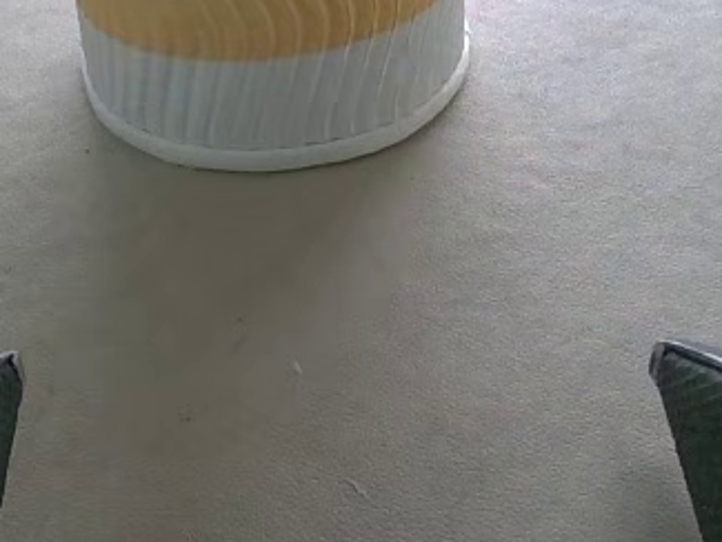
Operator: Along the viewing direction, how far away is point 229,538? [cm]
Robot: 10.4cm
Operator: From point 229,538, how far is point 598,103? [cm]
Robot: 10.0cm
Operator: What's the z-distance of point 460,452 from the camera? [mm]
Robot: 113mm
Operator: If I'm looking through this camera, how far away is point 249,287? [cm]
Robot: 13.2cm
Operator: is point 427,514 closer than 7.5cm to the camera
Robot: nope
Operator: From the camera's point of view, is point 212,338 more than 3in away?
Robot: yep
